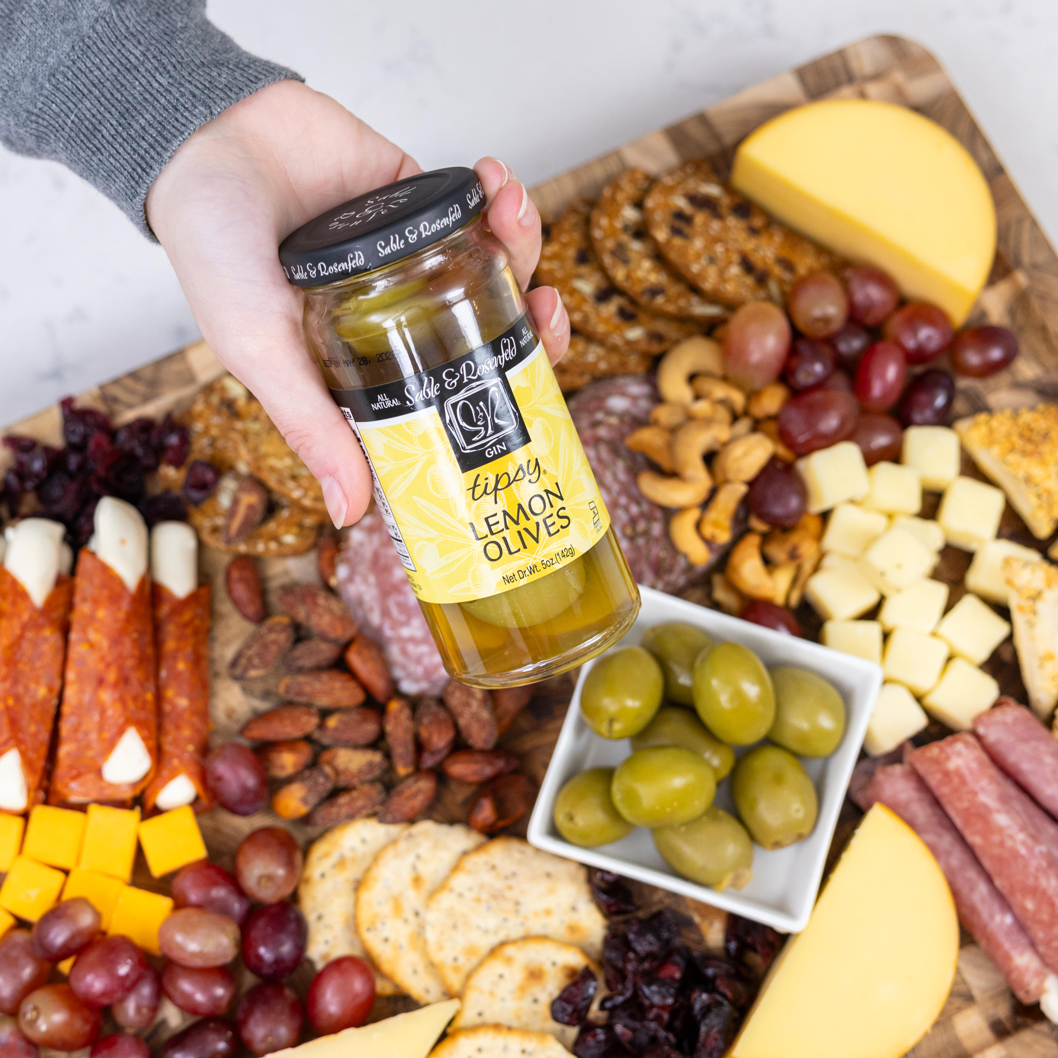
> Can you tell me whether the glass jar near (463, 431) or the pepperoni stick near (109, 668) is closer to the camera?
the glass jar
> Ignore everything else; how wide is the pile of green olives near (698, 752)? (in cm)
~9.2cm
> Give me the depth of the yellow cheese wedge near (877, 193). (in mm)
~472mm
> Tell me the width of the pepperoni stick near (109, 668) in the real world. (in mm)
~29mm
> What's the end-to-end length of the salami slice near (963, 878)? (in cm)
~9.1cm
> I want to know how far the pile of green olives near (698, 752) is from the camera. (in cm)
~41.1cm
